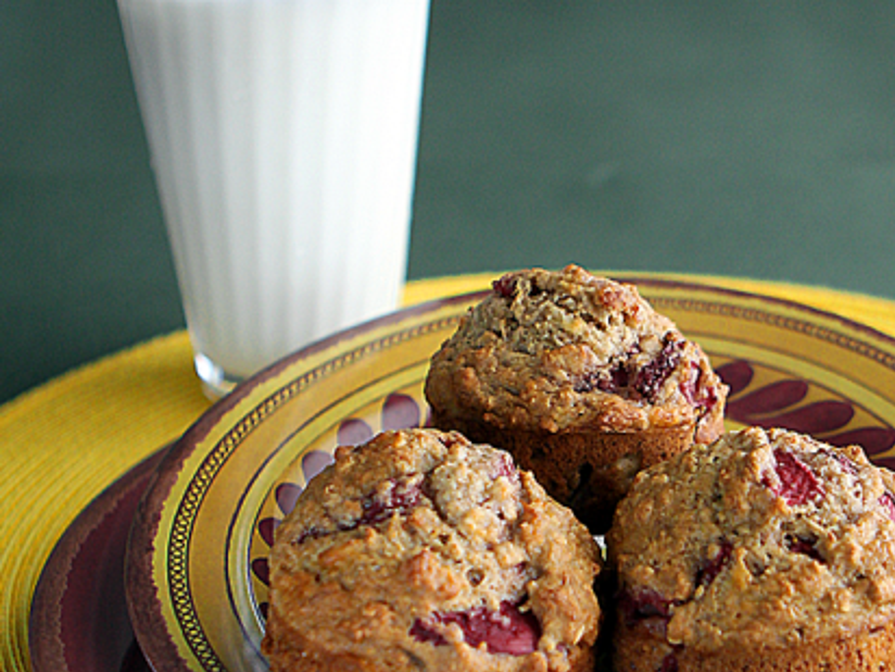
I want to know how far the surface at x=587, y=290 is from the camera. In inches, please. The camera is 18.1 inches from the surface at x=587, y=290.
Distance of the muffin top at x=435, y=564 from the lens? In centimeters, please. About 39.0 centimeters from the camera.
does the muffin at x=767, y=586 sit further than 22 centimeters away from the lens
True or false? True
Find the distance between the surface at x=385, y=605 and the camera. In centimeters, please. Estimated at 38.7 centimeters.
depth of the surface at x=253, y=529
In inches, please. It's roughly 18.8 inches from the lens.
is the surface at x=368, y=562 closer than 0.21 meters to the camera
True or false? False
